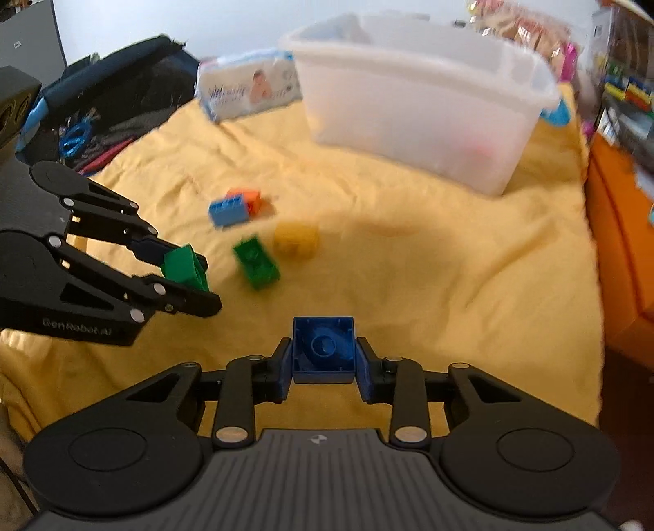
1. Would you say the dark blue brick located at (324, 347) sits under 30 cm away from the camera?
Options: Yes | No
Yes
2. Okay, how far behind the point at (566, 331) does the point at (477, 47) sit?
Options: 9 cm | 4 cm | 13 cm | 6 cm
9 cm
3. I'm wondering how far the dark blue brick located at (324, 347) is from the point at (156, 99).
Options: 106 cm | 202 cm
106 cm
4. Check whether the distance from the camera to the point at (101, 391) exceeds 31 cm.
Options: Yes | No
No
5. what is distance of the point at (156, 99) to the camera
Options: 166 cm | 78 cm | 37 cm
78 cm
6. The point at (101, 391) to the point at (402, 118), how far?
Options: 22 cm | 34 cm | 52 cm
34 cm
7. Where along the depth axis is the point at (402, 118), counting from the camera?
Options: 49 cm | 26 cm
26 cm
